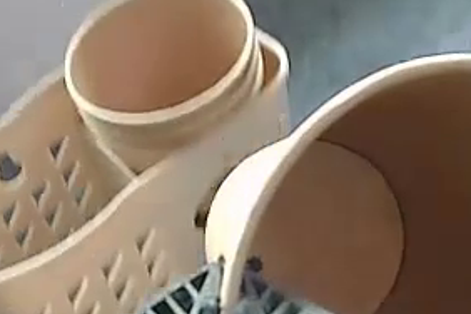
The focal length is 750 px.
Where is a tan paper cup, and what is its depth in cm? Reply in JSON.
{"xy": [162, 62], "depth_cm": 32.7}
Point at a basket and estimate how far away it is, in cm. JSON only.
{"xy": [37, 221], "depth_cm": 33.6}
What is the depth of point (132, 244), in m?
0.279
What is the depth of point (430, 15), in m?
0.542
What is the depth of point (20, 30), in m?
0.512
